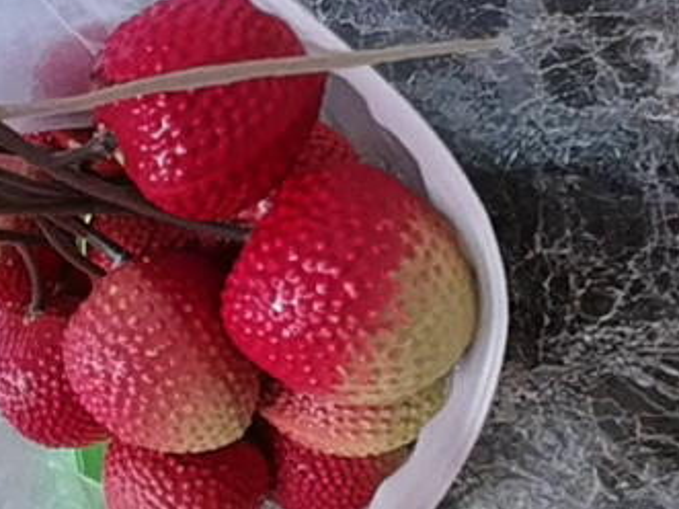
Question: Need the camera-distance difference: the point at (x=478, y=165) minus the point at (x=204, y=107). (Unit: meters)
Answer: 0.081 metres

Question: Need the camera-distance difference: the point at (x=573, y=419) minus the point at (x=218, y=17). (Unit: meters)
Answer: 0.048 metres

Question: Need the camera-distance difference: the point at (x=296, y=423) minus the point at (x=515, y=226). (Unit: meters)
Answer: -0.044 metres

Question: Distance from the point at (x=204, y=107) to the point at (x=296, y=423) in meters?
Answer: 0.059 metres

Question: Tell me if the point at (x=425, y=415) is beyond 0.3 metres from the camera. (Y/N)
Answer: N

